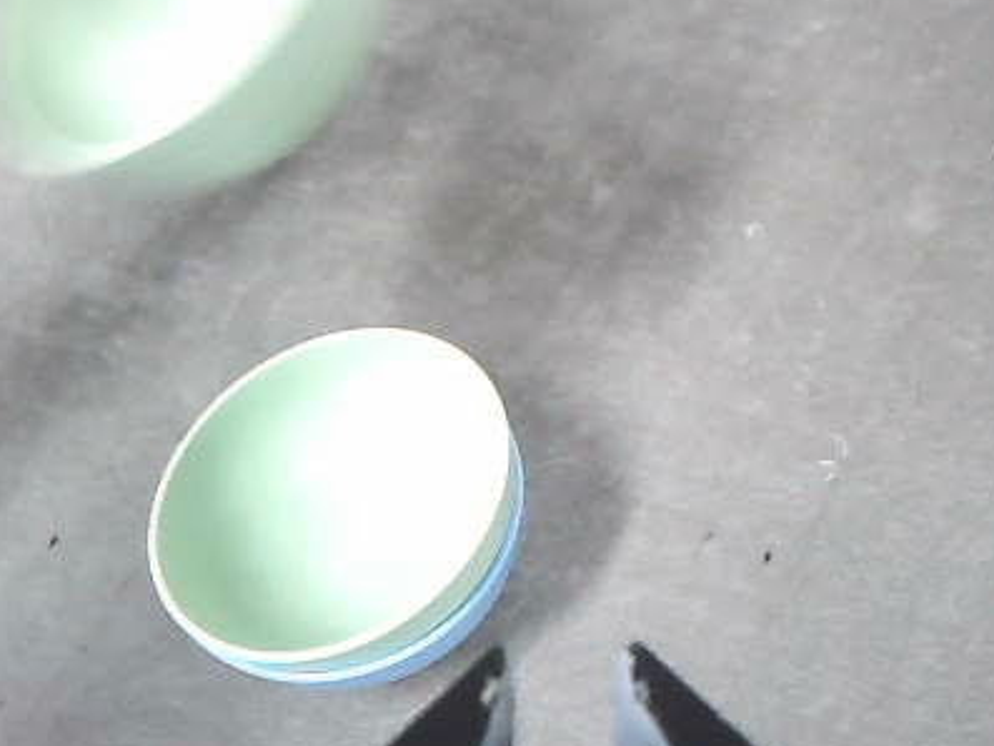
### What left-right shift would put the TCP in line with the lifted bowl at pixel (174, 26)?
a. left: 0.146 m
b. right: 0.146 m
a

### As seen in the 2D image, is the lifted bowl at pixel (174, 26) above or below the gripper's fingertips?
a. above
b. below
a

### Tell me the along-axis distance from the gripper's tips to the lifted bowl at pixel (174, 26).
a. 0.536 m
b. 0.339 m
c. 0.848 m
b

